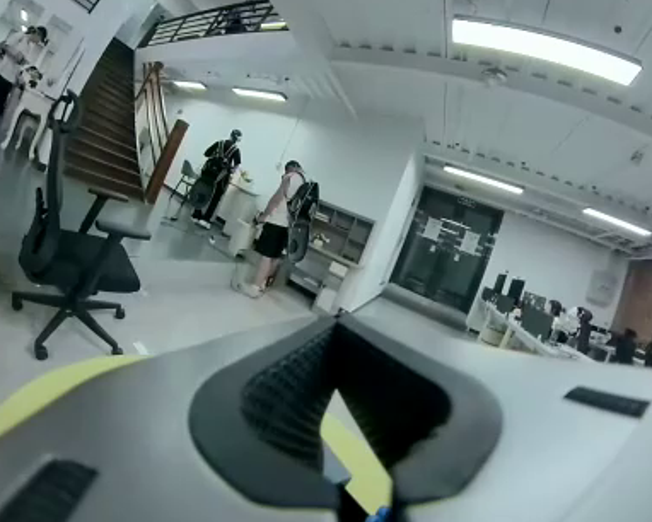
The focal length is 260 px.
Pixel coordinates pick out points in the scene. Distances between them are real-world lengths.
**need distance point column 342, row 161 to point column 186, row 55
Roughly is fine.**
Approx. 3.1 m.

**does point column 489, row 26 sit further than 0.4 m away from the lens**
Yep.

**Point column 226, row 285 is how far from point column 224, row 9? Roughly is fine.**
Approx. 4.4 m.

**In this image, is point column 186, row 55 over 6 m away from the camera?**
Nope.

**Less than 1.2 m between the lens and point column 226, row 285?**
Nope.

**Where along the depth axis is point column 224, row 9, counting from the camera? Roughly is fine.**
Approx. 2.8 m.

